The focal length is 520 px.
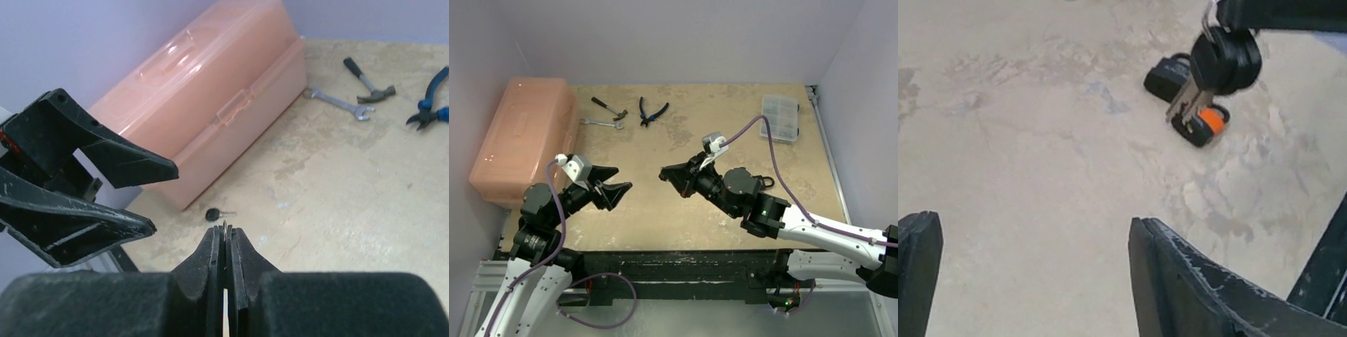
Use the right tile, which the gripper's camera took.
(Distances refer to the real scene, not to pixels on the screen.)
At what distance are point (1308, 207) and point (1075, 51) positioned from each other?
316 millimetres

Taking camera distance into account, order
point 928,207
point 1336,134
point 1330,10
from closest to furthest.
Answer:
point 1330,10
point 928,207
point 1336,134

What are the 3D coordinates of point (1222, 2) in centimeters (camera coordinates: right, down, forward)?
(3.5, -5.8, 18.5)

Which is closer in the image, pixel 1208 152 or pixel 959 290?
pixel 959 290

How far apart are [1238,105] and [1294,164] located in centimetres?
9.7

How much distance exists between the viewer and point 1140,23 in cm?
70.0

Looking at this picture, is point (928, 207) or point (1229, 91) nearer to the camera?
point (1229, 91)

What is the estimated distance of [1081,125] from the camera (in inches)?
21.76

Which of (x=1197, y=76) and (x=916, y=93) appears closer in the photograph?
(x=1197, y=76)

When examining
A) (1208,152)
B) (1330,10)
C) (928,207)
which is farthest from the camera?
(1208,152)

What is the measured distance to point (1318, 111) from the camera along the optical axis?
2.201 ft

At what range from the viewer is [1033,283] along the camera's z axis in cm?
42.6

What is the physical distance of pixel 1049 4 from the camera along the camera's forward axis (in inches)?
26.75

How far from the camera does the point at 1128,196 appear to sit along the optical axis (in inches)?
20.04

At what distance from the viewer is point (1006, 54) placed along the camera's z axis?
0.595m

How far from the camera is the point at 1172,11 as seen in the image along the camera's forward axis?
29.10 inches

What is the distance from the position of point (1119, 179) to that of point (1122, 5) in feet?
1.020

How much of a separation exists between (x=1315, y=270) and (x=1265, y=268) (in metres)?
0.051

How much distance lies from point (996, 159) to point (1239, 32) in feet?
1.151

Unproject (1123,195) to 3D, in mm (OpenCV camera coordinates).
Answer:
(0, 26, 508)

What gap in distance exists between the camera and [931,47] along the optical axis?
0.568 meters

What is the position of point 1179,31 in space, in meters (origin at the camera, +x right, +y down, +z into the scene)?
(0.075, -0.186, 0.710)

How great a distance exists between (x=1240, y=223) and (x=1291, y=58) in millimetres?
316
